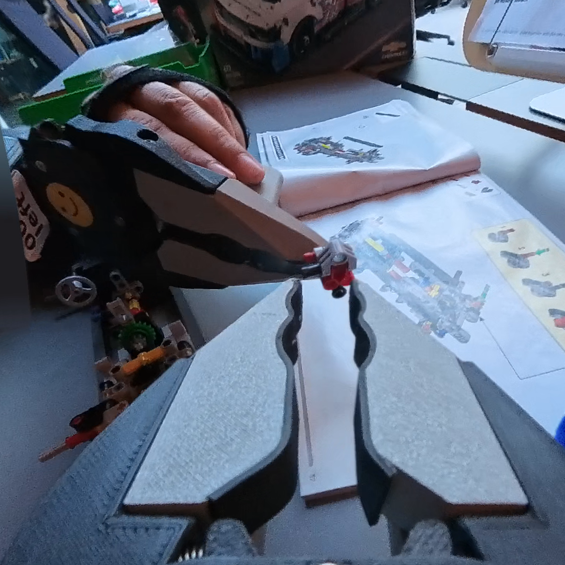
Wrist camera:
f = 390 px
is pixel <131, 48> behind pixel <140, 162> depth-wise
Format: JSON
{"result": true}
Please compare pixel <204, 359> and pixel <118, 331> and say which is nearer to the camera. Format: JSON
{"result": "pixel <204, 359>"}
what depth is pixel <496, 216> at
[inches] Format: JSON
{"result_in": 11}
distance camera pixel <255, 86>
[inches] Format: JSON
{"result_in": 34}
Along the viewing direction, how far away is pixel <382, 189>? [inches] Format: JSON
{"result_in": 14}
